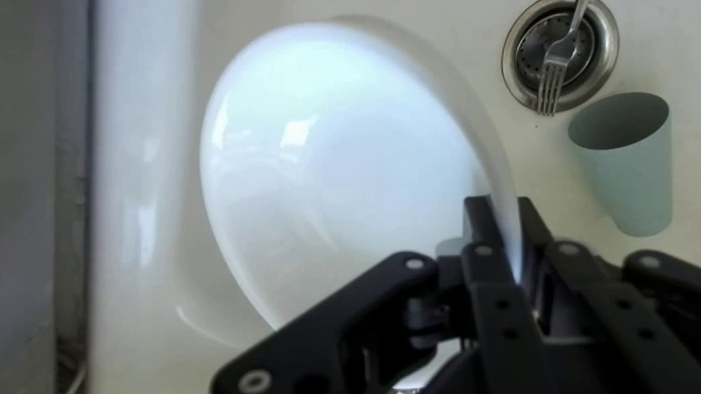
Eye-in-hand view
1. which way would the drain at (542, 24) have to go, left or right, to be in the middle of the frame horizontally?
left
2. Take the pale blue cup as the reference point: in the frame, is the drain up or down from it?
up
